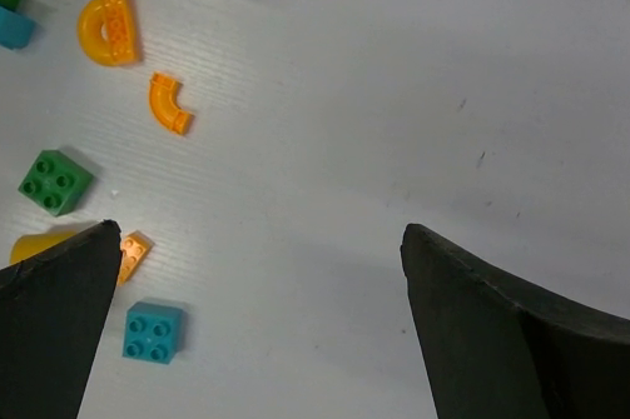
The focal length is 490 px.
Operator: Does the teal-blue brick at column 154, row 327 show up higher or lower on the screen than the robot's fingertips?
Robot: The teal-blue brick at column 154, row 327 is lower in the photo.
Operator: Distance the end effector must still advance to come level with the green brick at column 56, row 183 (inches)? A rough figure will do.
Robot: 4 inches along the approach axis.
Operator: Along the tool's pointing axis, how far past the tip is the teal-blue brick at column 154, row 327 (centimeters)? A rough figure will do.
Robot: The teal-blue brick at column 154, row 327: 4 centimeters.
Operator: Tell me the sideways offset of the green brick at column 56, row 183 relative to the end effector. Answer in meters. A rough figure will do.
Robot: It's 0.14 meters left.
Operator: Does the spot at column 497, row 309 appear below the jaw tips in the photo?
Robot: Yes.
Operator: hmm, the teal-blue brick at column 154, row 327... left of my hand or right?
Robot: Confirmed: left.
